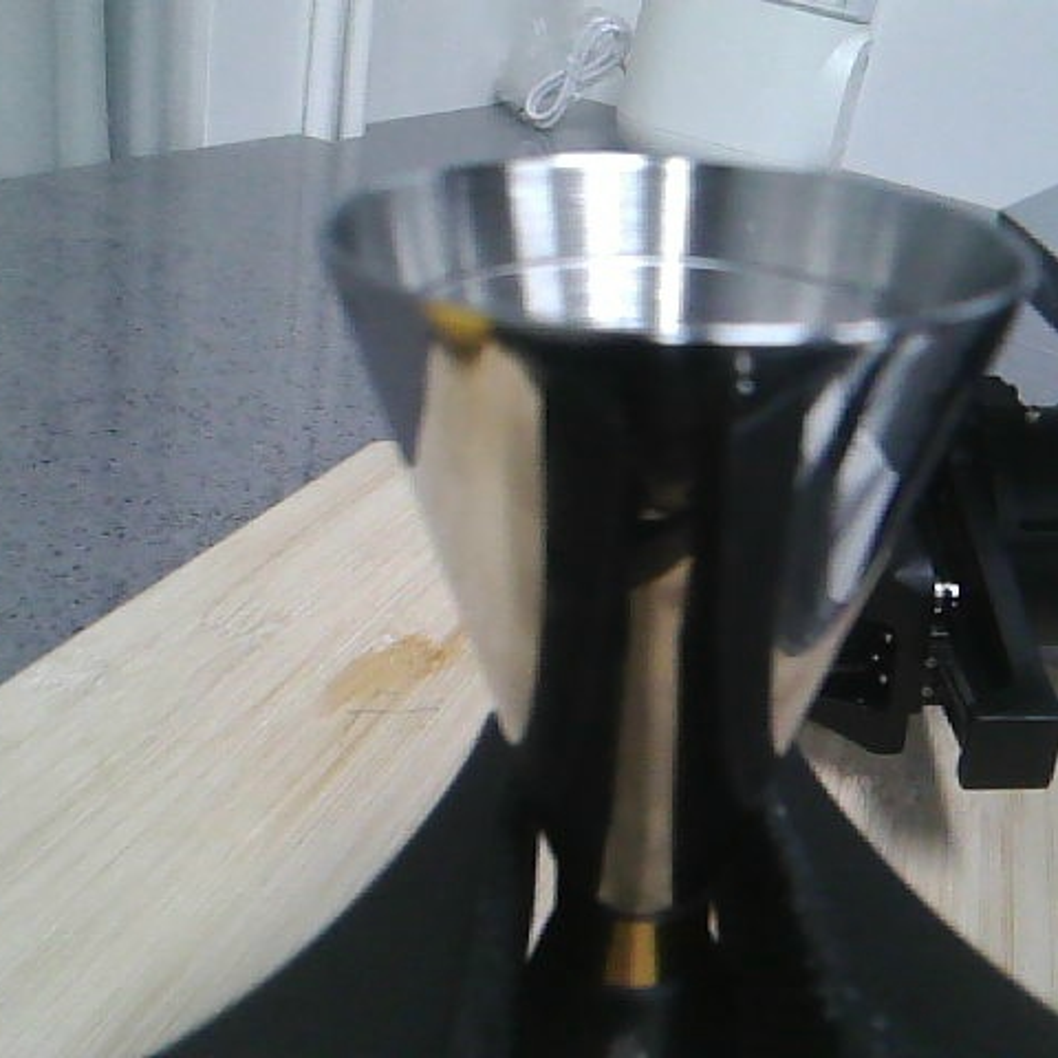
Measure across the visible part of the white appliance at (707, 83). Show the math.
Physical size ~ 21.0 cm
Edges: (624, 83), (860, 83)
Apparent size = 860 - 624 = 236 px
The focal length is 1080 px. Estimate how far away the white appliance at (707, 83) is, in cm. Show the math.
Distance from the camera = focal length * physical size / apparent size = 1080 * 21.0 / 236 = 96.1 cm
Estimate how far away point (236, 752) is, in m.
0.235
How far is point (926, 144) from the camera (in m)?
1.204
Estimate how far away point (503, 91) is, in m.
1.109
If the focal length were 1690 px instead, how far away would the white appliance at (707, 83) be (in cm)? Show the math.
Distance from the camera = focal length * physical size / apparent size = 1690 * 21.0 / 236 = 150.4 cm
